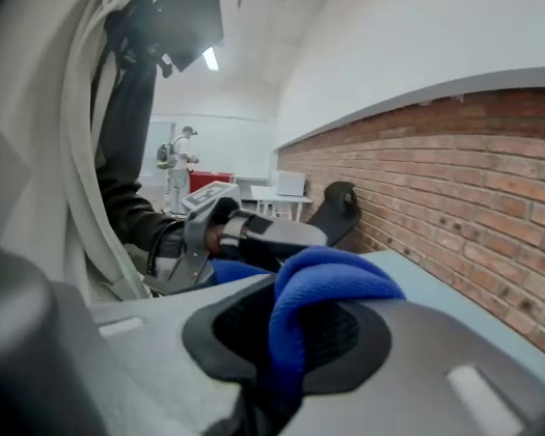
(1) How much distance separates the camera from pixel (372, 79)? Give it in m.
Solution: 0.503
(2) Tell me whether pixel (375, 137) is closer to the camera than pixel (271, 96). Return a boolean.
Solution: true
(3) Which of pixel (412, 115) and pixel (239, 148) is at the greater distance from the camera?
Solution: pixel (239, 148)
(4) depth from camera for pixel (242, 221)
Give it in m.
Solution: 0.171
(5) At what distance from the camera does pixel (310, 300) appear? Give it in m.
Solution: 0.078
